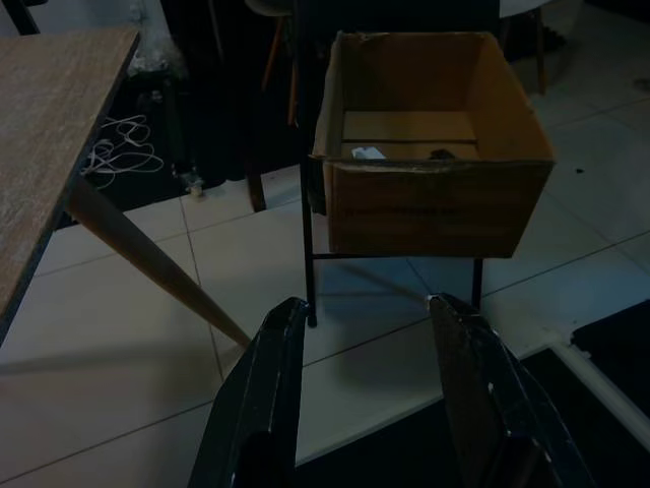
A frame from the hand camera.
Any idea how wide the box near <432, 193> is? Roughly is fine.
The box near <432, 193> is roughly 312 mm across.
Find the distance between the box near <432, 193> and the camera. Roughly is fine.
The estimated depth of the box near <432, 193> from the camera is 537 mm.
